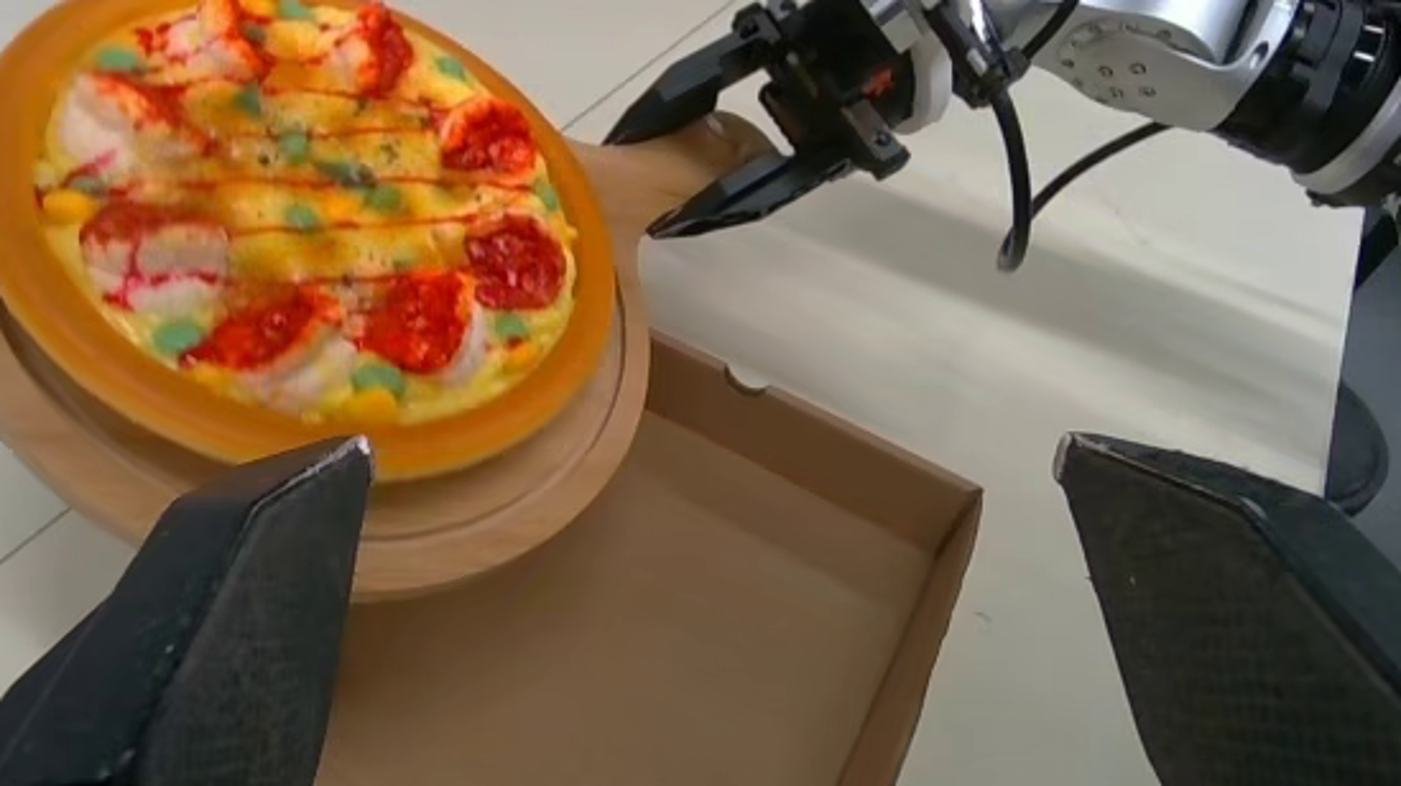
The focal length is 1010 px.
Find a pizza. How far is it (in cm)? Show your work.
Location: (287, 190)
Endpoints: (37, 172), (574, 242)
Size in pixels = sqrt((574 - 37)**2 + (242 - 172)**2) = 542 px
Physical size ~ 13.5 cm
Distance from the camera = focal length * physical size / size in pixels = 1010 * 13.5 / 542 = 25.2 cm
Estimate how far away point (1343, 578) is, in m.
0.066
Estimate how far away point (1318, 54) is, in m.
0.329
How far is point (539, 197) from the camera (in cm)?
29.0
